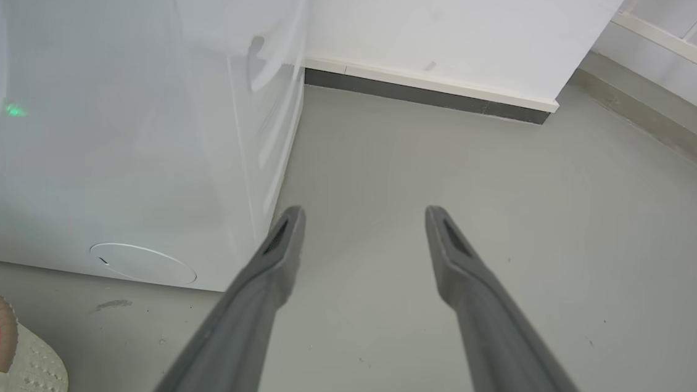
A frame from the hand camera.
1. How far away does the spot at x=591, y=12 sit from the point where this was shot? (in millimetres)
623 mm
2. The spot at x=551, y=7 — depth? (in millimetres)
627 mm
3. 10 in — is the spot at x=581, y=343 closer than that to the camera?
No
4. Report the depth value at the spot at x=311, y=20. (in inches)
27.9 in
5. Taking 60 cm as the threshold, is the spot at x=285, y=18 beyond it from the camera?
No
